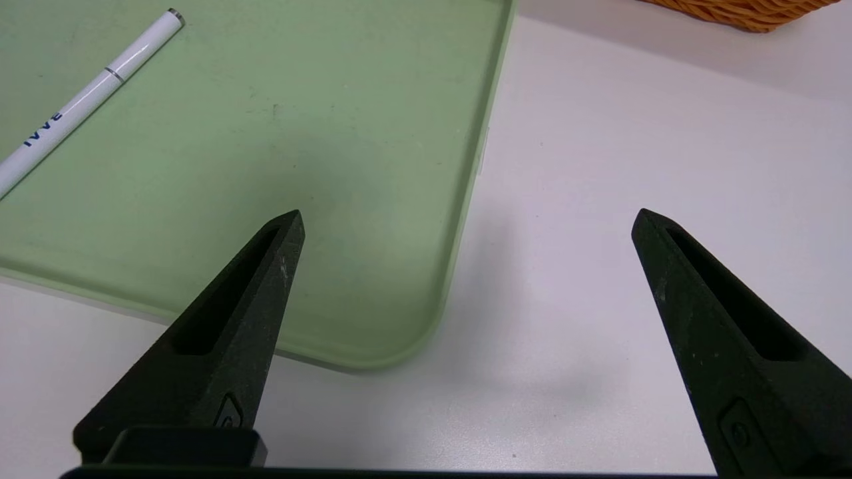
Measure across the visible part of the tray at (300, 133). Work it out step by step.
True span ≈ 21.4 cm
Edges: (13, 184), (473, 184)
Span in pixels = 473 − 13 = 460 px
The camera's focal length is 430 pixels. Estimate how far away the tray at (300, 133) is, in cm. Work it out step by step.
Distance from the camera = focal length × true span / span in pixels = 430 × 21.4 / 460 = 20.0 cm
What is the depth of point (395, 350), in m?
0.193
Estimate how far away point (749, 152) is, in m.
0.252
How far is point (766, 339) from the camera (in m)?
0.079
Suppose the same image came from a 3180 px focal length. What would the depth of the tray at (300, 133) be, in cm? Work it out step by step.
Distance from the camera = focal length × true span / span in pixels = 3180 × 21.4 / 460 = 147.9 cm
